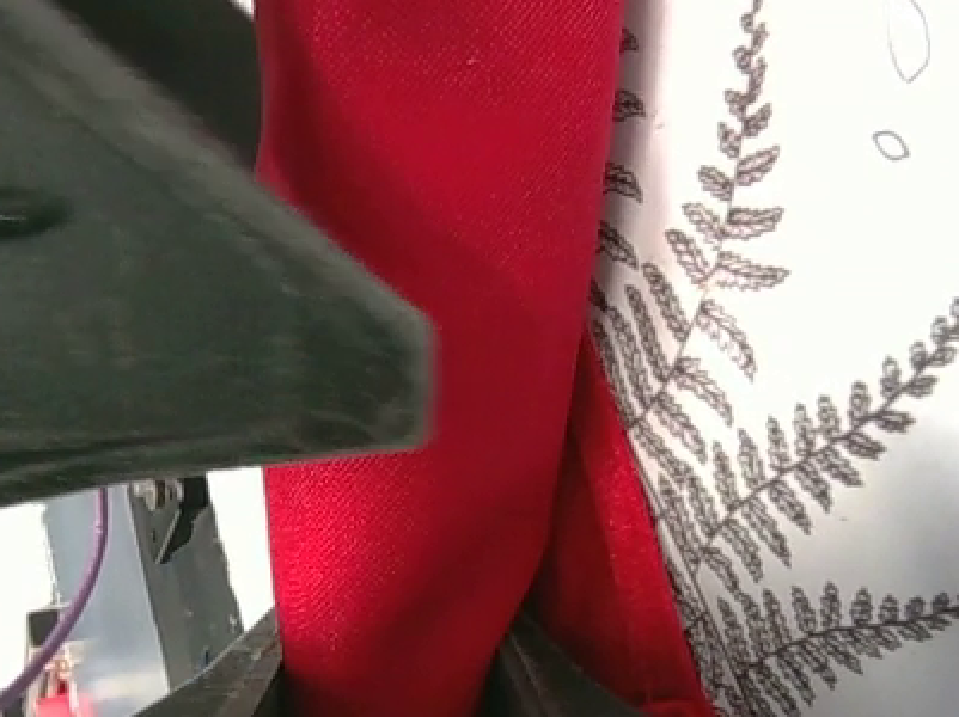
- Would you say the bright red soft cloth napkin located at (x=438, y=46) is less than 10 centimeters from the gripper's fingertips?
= Yes.
